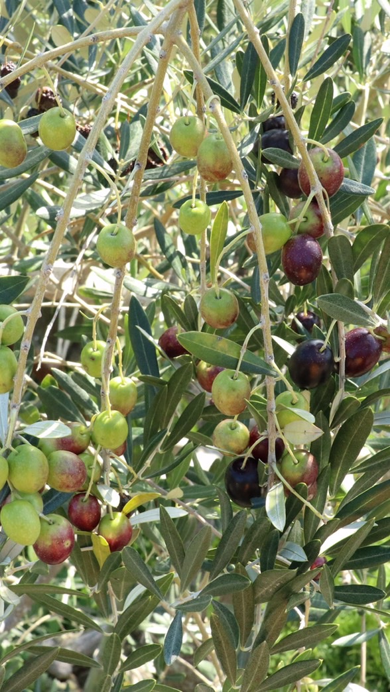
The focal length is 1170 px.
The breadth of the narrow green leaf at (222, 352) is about 12 mm.
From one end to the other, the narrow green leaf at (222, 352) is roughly 44 mm.
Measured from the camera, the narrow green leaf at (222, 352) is 498 mm away.
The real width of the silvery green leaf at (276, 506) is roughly 8 mm.
